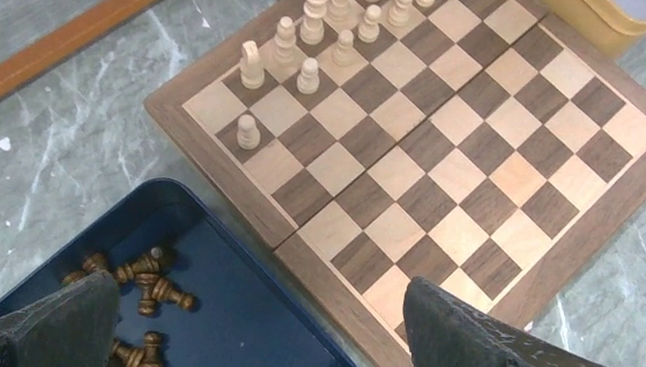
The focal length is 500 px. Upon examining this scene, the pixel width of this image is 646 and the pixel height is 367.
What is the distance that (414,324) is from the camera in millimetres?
134

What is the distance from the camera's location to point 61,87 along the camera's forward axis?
37.5 cm

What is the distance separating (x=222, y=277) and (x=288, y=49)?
0.16m

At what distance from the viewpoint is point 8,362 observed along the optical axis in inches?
3.22

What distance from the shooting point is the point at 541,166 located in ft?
1.20

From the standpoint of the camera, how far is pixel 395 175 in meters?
0.35

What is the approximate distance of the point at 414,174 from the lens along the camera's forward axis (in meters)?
0.35

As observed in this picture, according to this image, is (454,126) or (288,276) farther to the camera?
(454,126)

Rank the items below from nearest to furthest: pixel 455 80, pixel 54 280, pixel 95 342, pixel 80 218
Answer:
pixel 95 342 → pixel 54 280 → pixel 80 218 → pixel 455 80

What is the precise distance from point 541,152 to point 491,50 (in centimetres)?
8.6

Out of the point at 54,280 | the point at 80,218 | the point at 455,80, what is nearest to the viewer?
the point at 54,280

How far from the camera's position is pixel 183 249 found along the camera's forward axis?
339mm

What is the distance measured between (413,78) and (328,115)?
2.76 inches

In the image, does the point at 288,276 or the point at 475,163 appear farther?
the point at 475,163

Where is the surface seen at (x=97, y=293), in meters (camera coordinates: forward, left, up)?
(0.125, 0.059, -0.029)

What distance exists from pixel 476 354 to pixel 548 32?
0.37 meters

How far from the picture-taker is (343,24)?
0.39 m

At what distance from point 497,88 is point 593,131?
7.5 cm

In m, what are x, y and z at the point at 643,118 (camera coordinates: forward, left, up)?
(0.389, -0.233, 0.046)

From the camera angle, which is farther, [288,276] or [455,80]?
[455,80]

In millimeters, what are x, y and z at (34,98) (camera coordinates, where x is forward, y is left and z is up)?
(369, 222, 65)

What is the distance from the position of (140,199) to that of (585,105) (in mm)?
324

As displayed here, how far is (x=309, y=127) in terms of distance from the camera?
357 mm
